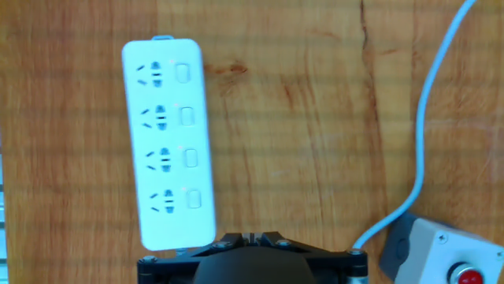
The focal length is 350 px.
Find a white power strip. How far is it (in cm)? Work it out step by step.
Location: (161, 62)
Endpoints: (160, 40), (181, 248)
Size in the image = √((181 - 160)² + (248 - 40)²) = 209 px
Actual size ≈ 20.7 cm
Depth = focal length × actual size / size in the image = 350 × 20.7 / 209 = 34.7 cm
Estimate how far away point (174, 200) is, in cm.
35.9
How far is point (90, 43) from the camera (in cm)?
36.7
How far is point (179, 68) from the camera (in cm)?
34.9
